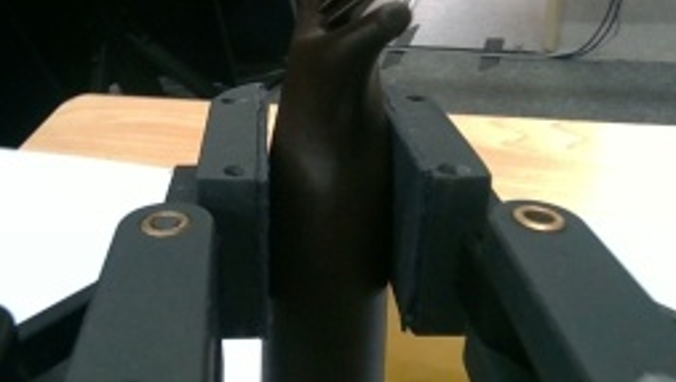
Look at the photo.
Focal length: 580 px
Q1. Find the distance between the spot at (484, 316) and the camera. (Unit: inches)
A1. 3.3 inches

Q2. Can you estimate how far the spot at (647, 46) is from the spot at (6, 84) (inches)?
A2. 57.4 inches

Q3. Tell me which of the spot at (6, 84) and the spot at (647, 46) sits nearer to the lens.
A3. the spot at (6, 84)

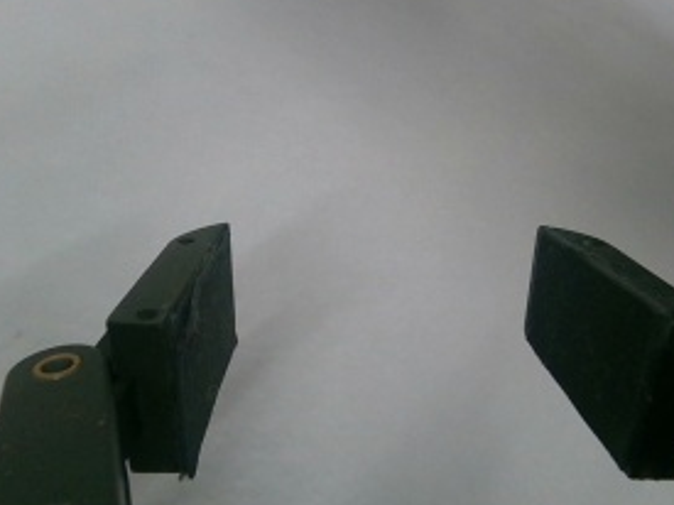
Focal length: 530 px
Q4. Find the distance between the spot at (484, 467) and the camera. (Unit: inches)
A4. 6.0 inches

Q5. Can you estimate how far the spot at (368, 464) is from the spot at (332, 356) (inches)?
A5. 1.2 inches

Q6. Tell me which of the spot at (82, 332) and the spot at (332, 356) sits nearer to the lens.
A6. the spot at (82, 332)

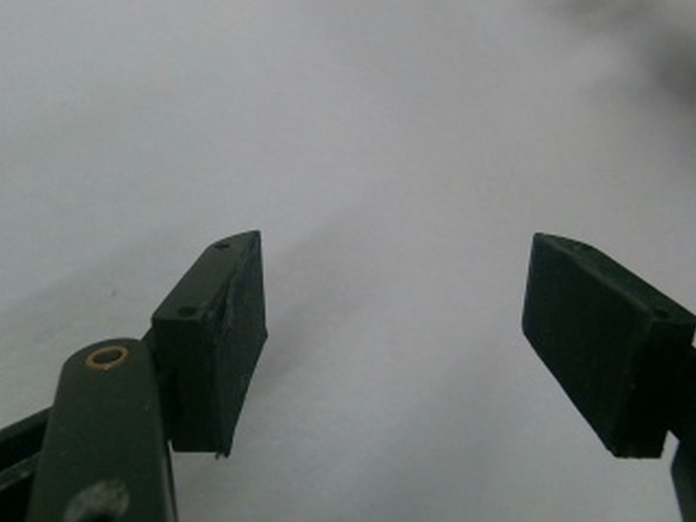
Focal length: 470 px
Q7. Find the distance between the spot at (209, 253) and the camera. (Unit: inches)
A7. 3.6 inches

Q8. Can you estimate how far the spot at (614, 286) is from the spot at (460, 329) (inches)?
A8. 3.5 inches

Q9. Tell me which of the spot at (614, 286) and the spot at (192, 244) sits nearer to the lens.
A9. the spot at (614, 286)

